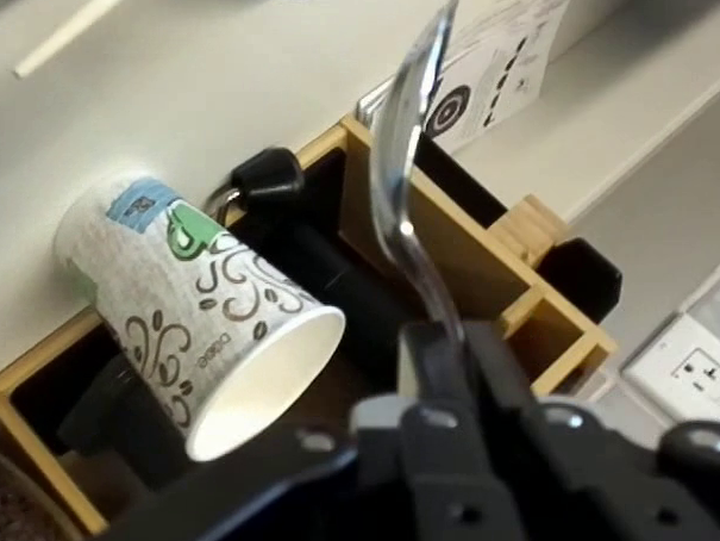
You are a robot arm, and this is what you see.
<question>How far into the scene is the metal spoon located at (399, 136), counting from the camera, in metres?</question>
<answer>0.176 m</answer>
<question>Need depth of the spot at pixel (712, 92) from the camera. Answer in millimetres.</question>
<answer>735 mm</answer>
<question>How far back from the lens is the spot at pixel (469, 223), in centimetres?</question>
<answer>48.1 cm</answer>
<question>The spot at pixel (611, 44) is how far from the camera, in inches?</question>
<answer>29.1 in</answer>
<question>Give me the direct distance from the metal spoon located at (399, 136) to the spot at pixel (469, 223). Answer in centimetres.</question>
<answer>31.0 cm</answer>
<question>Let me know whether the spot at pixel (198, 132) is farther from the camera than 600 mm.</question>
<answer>No</answer>
